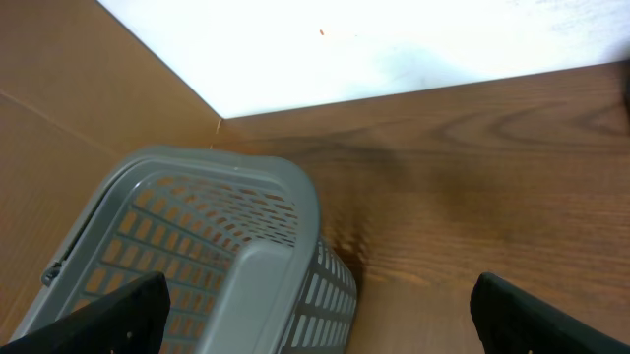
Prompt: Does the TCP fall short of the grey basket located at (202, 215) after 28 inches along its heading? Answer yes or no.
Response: no

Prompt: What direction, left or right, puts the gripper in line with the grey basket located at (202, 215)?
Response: left

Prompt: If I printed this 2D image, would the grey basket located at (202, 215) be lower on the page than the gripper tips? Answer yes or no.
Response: no

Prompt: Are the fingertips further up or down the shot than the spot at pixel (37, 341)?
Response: up

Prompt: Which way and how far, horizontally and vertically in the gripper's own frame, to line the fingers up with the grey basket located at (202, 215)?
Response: 6.7 inches left; 7.3 inches down

